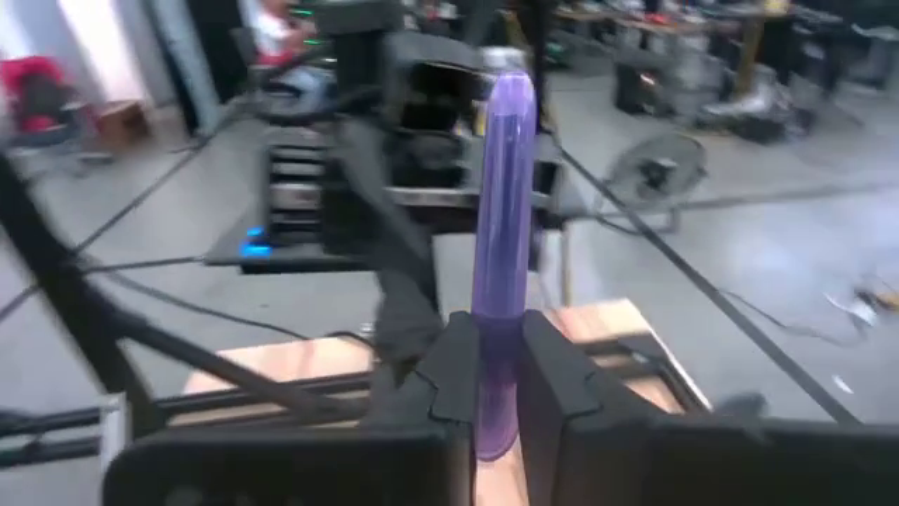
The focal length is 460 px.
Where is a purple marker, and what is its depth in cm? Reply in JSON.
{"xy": [504, 211], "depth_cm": 10.0}
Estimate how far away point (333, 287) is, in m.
2.436
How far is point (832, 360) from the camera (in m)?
1.779
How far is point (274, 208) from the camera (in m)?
0.234
